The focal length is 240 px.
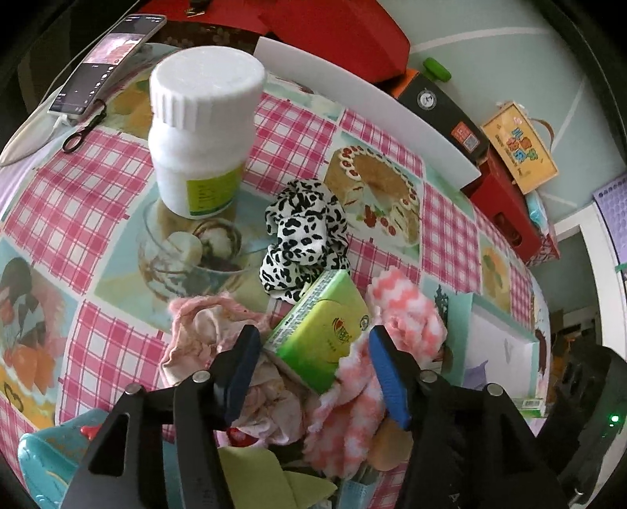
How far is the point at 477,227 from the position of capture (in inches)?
11.59

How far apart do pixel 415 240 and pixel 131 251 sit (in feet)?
0.793

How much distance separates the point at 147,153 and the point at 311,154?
144 millimetres

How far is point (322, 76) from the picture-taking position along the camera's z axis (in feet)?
0.815

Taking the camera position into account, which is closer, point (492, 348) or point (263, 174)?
point (263, 174)

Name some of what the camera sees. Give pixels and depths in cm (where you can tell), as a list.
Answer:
- leopard-print scrunchie (302,239): 13.6 cm
- phone (106,59)
- green tissue pack (323,337): 12.2 cm
- pale pink crumpled cloth (196,337): 10.4 cm
- white pill bottle (200,133): 7.7 cm

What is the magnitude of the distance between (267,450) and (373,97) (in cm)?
38.1

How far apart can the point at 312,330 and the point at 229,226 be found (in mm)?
91

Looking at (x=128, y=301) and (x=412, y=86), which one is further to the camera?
(x=412, y=86)

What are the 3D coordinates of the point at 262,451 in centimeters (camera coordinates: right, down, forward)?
(-2.5, 9.0, 9.2)

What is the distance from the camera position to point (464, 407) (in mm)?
61

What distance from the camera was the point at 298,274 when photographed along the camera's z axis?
0.466 feet

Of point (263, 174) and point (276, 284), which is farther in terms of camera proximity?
point (263, 174)

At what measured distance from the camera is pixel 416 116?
0.267 m

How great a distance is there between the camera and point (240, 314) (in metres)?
0.124

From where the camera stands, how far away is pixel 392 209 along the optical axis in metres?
0.224

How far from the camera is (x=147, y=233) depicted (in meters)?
0.131

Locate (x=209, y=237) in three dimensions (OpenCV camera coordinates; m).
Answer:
(-0.069, -0.021, 0.149)
